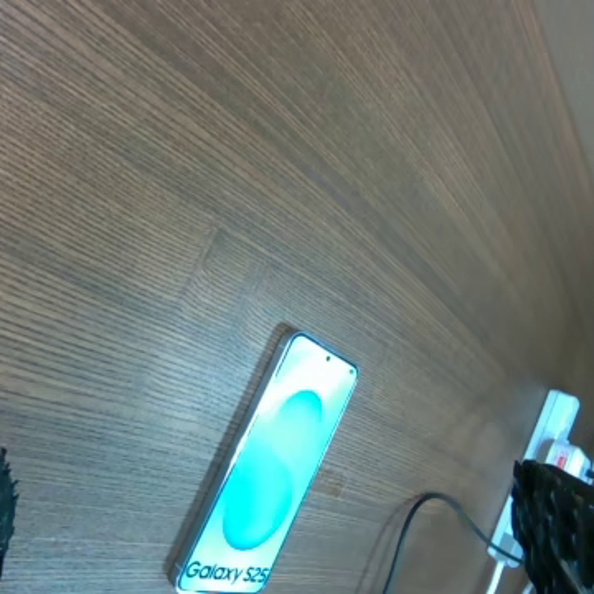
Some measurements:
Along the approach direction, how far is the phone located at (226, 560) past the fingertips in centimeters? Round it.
12 cm

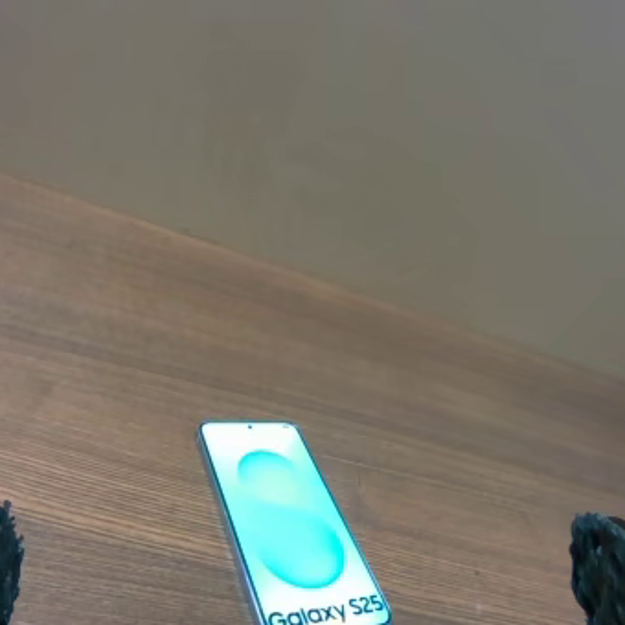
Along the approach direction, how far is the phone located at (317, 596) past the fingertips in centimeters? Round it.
13 cm

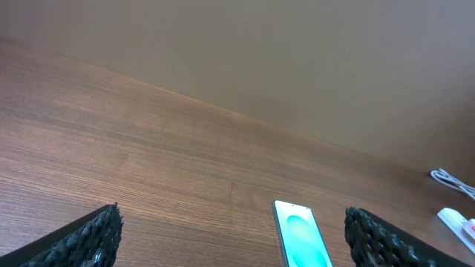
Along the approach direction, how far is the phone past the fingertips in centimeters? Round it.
16 cm

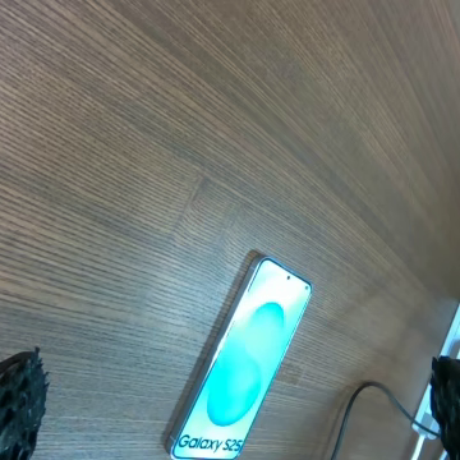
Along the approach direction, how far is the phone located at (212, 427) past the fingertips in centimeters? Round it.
13 cm

